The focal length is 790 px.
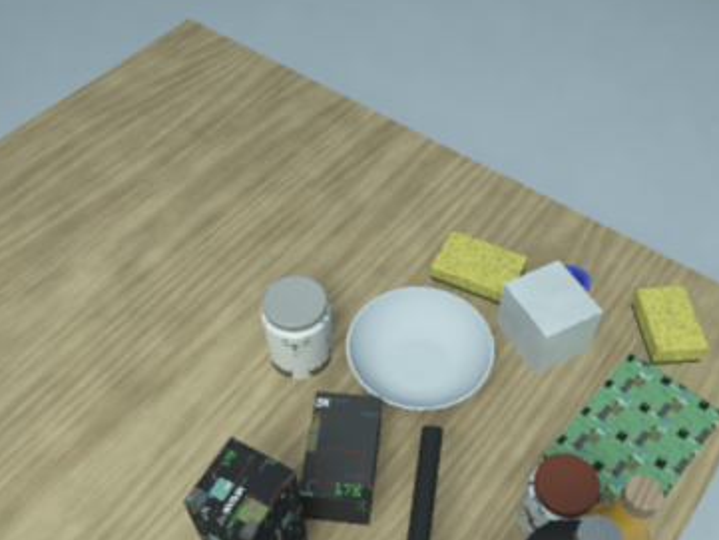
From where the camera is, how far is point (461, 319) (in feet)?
3.225

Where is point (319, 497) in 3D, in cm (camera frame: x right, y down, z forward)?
(-4.0, 23.2, 80.1)

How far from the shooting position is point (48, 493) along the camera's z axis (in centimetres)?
87.5

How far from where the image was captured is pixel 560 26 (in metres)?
2.755

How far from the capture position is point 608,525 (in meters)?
0.526

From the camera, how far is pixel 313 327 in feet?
2.930

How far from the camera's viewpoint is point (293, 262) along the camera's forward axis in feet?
3.551

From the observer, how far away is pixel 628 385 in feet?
3.081

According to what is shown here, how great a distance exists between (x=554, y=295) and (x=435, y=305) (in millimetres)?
150

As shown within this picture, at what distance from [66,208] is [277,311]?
445 millimetres

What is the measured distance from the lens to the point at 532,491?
30.48 inches

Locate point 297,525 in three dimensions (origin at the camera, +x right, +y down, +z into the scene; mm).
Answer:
(-58, 242, 744)

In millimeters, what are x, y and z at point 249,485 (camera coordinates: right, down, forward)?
(-92, 182, 664)

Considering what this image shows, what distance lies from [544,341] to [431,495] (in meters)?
0.252

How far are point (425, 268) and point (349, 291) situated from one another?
110mm

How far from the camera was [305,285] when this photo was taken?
911 mm

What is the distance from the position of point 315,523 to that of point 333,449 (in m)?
0.087
